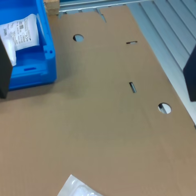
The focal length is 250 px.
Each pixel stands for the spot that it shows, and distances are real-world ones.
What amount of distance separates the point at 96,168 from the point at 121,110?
0.406ft

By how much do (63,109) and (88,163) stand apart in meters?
0.111

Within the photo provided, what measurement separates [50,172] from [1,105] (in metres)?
0.159

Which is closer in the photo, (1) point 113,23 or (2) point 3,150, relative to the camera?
(2) point 3,150

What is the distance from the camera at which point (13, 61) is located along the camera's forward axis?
1.498 feet

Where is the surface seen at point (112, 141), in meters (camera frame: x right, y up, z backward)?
(0.024, -0.075, -0.437)

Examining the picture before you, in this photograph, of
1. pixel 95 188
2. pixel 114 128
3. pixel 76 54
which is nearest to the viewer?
pixel 95 188

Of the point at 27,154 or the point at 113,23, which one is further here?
the point at 113,23

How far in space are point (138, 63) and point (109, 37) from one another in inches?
3.91

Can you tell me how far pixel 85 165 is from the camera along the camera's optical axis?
0.408 m

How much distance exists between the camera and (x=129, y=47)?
0.575 metres

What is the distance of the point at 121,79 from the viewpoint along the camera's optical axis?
1.701 ft

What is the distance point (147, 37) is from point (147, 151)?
0.948ft

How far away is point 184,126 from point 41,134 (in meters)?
0.257

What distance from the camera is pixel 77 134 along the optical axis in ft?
1.438

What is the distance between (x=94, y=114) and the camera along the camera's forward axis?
1.527 feet

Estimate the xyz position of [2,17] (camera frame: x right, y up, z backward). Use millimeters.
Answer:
(-208, 176, -548)

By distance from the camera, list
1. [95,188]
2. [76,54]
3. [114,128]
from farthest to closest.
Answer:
1. [76,54]
2. [114,128]
3. [95,188]

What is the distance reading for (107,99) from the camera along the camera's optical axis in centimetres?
48.6

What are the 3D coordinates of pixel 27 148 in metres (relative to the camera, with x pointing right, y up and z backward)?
(-0.116, -0.084, -0.416)

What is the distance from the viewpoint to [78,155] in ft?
1.367

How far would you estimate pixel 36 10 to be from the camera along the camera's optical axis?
0.469m

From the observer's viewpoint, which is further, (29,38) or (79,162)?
(29,38)
